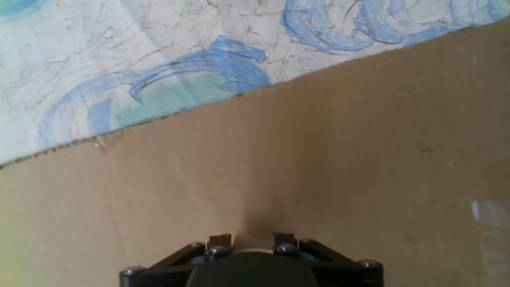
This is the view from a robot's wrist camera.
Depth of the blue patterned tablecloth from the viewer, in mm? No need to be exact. 284 mm
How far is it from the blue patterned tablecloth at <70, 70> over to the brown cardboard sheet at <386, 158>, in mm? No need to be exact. 257 mm
